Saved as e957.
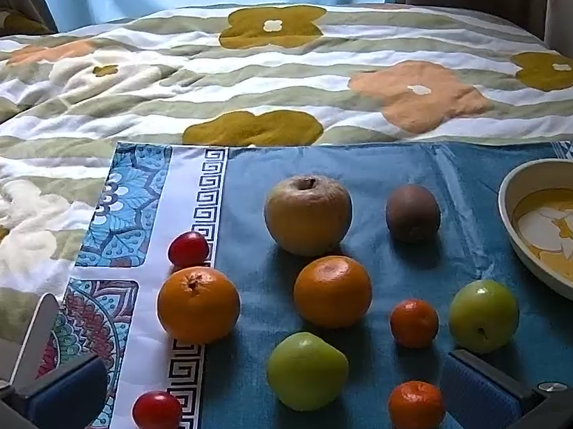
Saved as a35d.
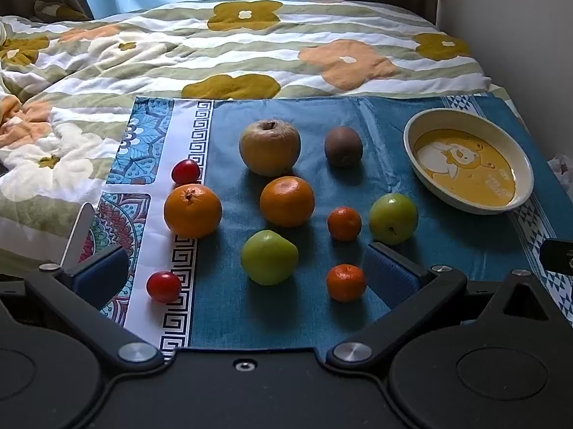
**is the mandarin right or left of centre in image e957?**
left

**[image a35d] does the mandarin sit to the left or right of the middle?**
left

